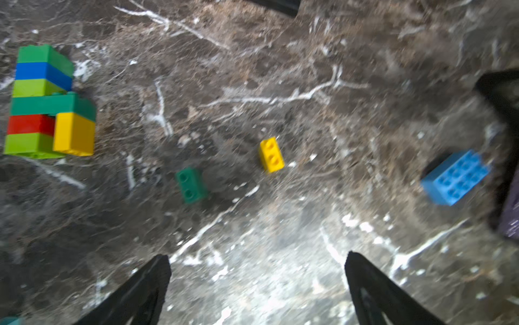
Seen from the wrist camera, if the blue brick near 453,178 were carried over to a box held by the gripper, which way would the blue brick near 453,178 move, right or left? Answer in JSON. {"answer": "left"}
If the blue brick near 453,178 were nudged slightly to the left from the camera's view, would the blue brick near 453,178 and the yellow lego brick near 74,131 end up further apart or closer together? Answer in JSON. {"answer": "closer together"}
